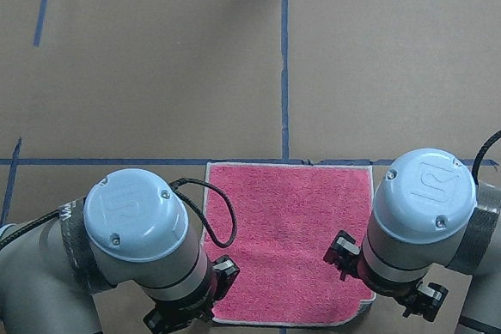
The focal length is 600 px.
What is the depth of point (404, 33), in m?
0.983
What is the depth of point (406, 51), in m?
0.972
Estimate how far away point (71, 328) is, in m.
0.500
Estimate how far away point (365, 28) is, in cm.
98.2
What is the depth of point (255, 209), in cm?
86.6
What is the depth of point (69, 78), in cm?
94.2
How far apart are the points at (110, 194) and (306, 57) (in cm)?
56.8
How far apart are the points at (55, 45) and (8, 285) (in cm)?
61.1
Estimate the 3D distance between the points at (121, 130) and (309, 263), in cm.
35.8
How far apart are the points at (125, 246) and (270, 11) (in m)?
0.643
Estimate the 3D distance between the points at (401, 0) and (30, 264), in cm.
77.4
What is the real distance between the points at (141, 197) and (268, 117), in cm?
47.3
